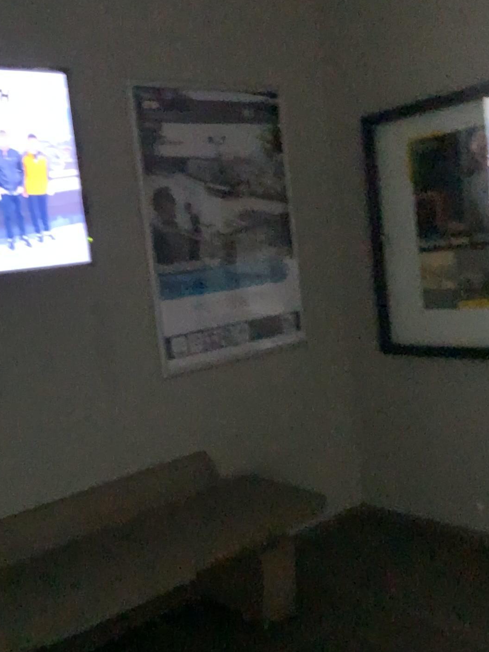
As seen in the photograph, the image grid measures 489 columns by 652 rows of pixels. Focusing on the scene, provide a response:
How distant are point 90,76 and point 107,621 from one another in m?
2.12

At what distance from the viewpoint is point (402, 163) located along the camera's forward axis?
3424mm

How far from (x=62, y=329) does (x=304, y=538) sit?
165cm

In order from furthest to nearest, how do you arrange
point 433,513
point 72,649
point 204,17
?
point 433,513, point 204,17, point 72,649

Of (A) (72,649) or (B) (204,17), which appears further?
(B) (204,17)

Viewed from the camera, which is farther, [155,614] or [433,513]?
[433,513]

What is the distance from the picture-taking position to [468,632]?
2.71 meters

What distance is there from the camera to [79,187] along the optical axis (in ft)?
9.16

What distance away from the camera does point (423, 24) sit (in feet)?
10.6

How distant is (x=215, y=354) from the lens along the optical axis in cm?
328

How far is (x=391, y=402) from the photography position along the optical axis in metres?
3.68

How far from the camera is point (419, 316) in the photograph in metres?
3.48

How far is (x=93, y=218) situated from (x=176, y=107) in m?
0.65

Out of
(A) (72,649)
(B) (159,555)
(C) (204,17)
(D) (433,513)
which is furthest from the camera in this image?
(D) (433,513)

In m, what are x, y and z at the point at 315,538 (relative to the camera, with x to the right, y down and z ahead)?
(0.35, 1.04, 3.64)

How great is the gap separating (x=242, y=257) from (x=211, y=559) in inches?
54.9

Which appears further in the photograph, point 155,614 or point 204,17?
point 204,17

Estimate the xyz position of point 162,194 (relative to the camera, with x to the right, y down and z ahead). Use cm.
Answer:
(-34, -55, 309)

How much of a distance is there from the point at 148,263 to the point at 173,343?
356 millimetres

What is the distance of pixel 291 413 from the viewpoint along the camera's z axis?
11.9 feet

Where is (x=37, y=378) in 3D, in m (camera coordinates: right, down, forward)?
(-0.77, 0.20, 2.73)

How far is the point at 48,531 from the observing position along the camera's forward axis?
8.85 ft

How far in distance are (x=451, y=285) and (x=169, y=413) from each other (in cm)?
136
